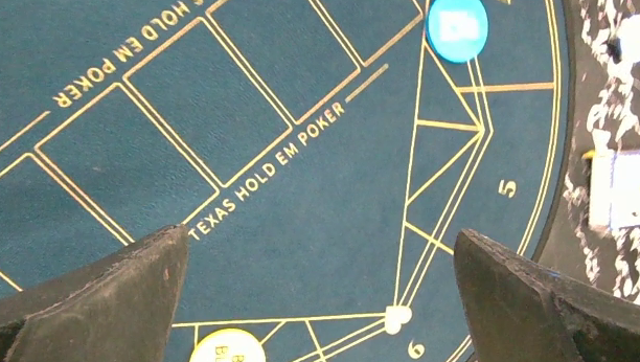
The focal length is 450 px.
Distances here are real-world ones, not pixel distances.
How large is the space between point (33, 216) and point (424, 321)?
0.913ft

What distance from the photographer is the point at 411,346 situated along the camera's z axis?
1.155 feet

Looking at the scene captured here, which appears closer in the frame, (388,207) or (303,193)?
(303,193)

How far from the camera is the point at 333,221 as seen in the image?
0.32 meters

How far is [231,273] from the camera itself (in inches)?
11.82

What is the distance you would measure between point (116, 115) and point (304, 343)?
0.20m

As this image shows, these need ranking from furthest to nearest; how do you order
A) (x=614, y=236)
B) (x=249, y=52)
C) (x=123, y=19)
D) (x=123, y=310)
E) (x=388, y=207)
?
(x=614, y=236) > (x=388, y=207) > (x=249, y=52) > (x=123, y=19) > (x=123, y=310)

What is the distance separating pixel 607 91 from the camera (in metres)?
0.39

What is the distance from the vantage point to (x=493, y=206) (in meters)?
0.36

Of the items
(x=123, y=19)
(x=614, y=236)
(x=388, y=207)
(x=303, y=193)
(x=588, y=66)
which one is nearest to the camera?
(x=123, y=19)

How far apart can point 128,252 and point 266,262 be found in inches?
7.62

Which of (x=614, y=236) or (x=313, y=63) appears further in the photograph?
(x=614, y=236)

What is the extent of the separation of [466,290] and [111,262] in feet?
0.33

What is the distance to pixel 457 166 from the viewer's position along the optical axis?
345 millimetres

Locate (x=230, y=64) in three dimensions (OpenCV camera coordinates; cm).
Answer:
(-5.6, -7.3, 28.3)

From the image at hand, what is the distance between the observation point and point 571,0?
1.203 feet

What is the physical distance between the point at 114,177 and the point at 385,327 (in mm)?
219

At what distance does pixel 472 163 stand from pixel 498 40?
96mm

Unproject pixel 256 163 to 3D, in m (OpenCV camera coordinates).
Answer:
(-0.041, -0.011, 0.297)

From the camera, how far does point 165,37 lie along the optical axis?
0.884 ft

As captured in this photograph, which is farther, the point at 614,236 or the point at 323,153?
the point at 614,236

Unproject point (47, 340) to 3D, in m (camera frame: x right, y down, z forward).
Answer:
(-0.046, 0.027, 0.076)

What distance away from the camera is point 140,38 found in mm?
265
